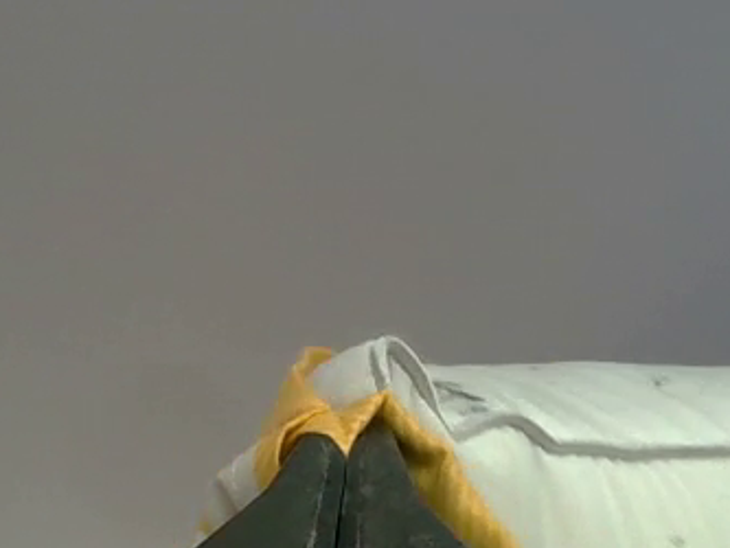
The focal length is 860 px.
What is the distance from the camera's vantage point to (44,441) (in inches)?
24.47

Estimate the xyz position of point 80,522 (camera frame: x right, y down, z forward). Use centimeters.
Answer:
(-22.3, 19.6, 67.4)

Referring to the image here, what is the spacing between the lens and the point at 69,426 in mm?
620

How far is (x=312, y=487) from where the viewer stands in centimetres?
10.7

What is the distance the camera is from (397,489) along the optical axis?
0.106 meters

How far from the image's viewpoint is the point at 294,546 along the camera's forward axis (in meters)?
0.088

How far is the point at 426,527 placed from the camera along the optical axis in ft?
0.307

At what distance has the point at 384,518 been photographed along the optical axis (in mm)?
96

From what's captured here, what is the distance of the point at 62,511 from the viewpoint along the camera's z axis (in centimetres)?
66.3

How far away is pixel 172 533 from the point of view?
2.341 ft
